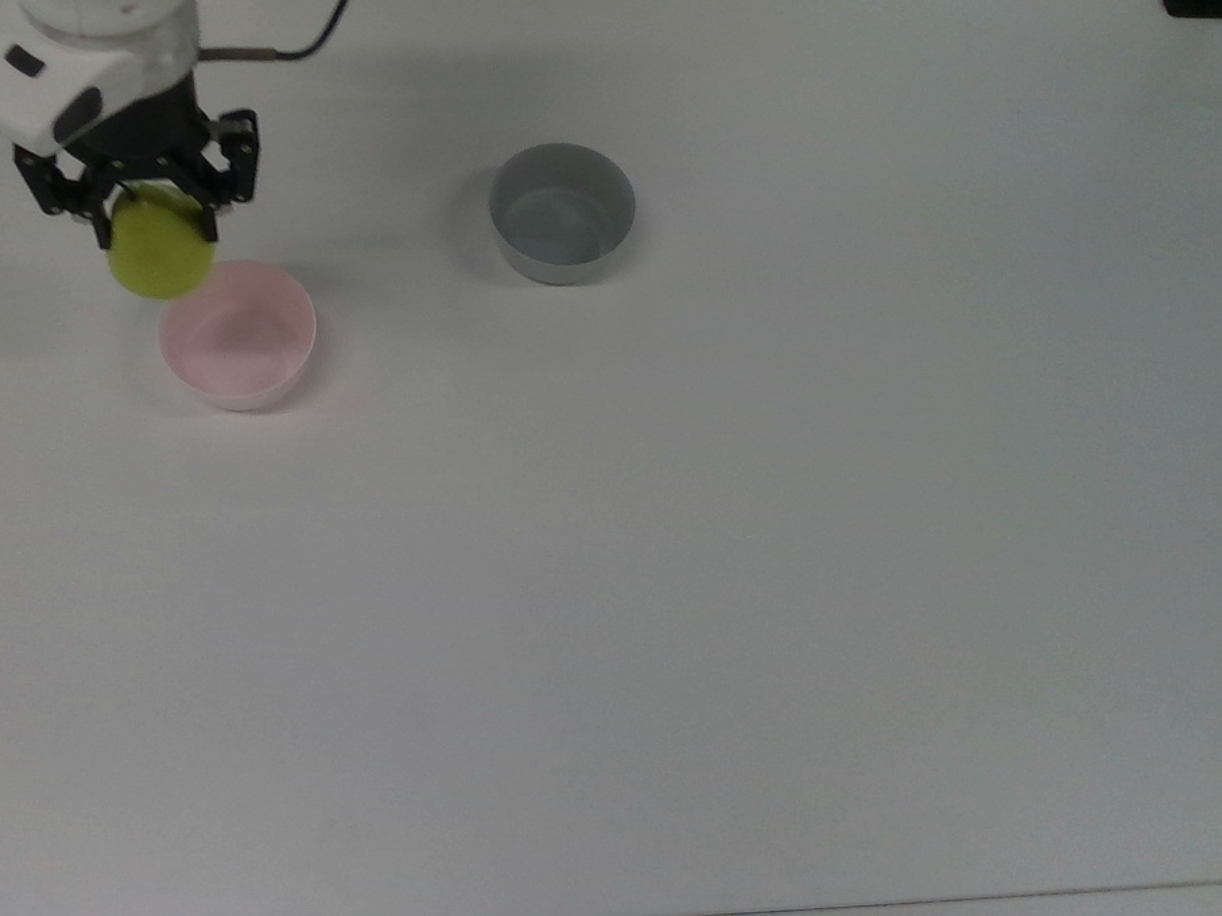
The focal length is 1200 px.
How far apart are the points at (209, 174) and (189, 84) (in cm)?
10.6
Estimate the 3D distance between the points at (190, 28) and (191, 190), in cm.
13.6
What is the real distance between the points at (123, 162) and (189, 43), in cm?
10.6
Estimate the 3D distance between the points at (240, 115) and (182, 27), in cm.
11.3
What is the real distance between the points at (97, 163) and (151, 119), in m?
0.078
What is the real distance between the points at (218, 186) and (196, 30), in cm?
14.1
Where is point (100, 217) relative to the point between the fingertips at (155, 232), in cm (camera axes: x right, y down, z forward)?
-2.4, -0.3, -4.0
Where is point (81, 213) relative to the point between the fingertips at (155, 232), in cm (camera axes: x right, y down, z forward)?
-3.3, -0.3, -5.0
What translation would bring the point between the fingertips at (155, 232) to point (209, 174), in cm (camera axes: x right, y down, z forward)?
4.4, -3.1, -3.5
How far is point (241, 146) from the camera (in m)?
0.717
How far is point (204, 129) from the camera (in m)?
0.707
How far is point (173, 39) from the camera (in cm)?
60.8
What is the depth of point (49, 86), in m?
0.584
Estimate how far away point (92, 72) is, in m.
0.585
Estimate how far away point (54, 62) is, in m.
0.585
